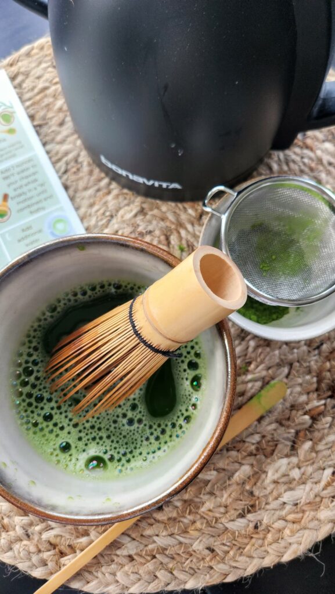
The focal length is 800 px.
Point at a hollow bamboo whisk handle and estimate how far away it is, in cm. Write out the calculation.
Position in the image: (190, 299)
Edge pixels: (143, 333), (236, 265)
Size in pixels = √((236 - 143)² + (333 - 265)²) = 115 px
True size ≈ 4.6 cm
Distance = focal length · true size / size in pixels = 800 · 4.6 / 115 = 32.0 cm
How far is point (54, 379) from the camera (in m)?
0.400
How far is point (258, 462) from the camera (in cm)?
44.1
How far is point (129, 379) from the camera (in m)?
0.376
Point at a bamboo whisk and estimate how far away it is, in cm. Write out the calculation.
Position in the image: (146, 331)
Edge pixels: (61, 401), (236, 265)
Size in pixels = √((236 - 61)² + (401 - 265)²) = 222 px
True size ≈ 9.8 cm
Distance = focal length · true size / size in pixels = 800 · 9.8 / 222 = 35.3 cm
